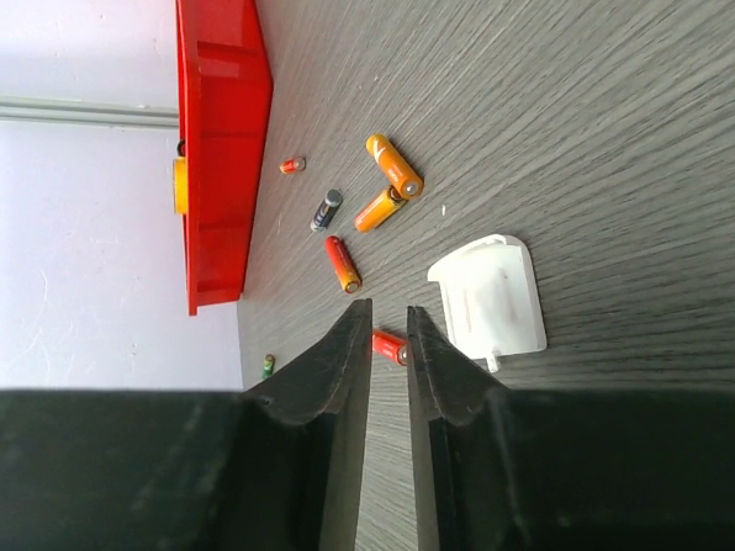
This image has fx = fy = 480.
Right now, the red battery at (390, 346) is 62 millimetres from the gripper tips.
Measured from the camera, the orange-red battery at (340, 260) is 272 millimetres away.
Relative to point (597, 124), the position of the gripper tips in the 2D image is lower.
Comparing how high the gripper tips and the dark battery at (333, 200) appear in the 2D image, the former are lower.
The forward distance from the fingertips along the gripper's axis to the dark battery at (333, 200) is 124 millimetres.
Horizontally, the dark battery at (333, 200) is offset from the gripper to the left.
